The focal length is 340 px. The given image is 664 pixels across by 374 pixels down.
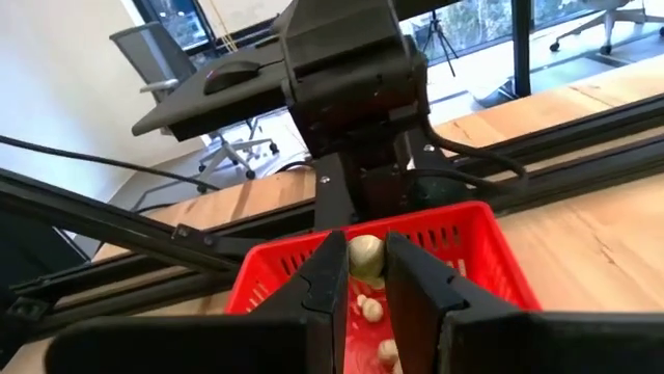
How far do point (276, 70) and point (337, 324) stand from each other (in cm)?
65.3

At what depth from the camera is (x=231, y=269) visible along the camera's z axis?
10.62 inches

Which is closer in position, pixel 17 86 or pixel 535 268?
pixel 535 268

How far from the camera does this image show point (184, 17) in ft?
9.19

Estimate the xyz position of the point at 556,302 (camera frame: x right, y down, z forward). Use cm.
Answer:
(12.4, 6.6, 18.9)

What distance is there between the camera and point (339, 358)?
73 mm

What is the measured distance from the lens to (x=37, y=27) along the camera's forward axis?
248.2 centimetres

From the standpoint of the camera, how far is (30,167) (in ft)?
7.16

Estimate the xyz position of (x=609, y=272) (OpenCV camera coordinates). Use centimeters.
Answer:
(15.8, 5.0, 19.4)

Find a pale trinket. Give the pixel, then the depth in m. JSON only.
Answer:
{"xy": [365, 256], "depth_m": 0.099}

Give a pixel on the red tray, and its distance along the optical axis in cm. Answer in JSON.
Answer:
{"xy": [488, 241], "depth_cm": 18.0}

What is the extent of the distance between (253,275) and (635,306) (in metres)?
0.21

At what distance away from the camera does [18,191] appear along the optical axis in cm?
22.9

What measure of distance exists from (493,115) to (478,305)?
37.8 cm

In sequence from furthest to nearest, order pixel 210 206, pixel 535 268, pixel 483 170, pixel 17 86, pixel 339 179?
pixel 17 86, pixel 210 206, pixel 339 179, pixel 483 170, pixel 535 268

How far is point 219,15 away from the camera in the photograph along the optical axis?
2.45 metres

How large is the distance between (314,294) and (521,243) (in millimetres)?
212

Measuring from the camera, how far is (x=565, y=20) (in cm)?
280.0

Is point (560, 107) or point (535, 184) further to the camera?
point (560, 107)
